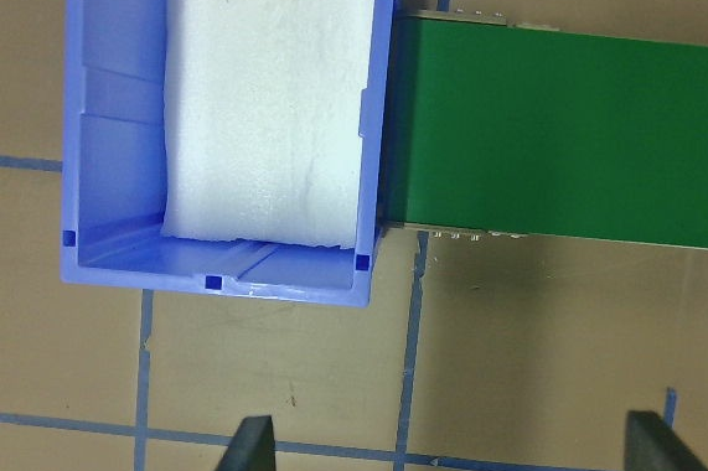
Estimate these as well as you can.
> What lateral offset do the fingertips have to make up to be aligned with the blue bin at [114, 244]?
The left/right gap between the gripper fingers and the blue bin measures 219 millimetres left.
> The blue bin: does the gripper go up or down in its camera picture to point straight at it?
In the camera picture, the vertical way to aim at the blue bin is up.
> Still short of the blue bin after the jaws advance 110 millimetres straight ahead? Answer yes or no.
Yes.
